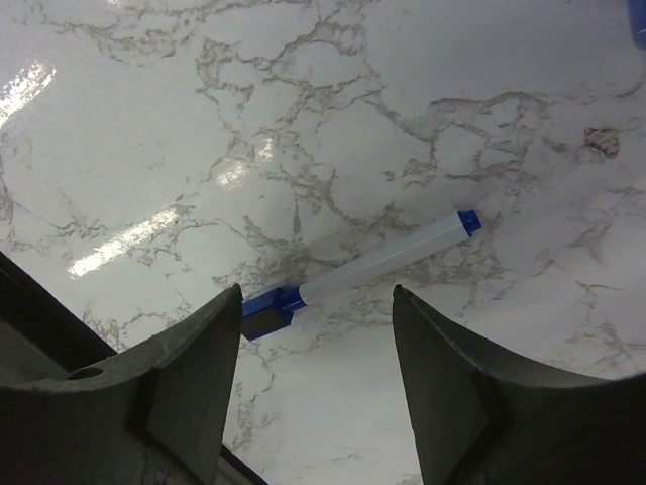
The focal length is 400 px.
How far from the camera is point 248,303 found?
168 mm

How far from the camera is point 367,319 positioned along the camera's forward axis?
17.0 centimetres

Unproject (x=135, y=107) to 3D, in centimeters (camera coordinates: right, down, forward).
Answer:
(-6.2, -4.6, 13.2)

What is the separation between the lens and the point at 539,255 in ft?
0.466

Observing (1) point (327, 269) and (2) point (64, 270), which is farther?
(2) point (64, 270)

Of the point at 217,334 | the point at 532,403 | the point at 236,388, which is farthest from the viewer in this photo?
the point at 236,388

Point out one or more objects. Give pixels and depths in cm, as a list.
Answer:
- marble table (485,91): 11.5 cm

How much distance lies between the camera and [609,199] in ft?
0.419

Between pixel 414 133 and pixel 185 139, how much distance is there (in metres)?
0.077

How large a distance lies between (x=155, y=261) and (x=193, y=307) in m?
0.027

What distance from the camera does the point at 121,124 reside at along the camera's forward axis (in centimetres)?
13.6

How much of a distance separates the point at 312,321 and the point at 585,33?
136 millimetres

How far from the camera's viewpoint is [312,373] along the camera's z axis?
0.193 metres

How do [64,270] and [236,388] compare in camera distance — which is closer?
[64,270]

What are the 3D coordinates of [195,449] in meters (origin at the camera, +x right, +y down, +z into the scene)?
(-0.030, 0.050, 0.094)

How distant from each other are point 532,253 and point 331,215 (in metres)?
0.074

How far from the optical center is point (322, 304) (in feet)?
0.552

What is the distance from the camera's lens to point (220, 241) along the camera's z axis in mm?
157
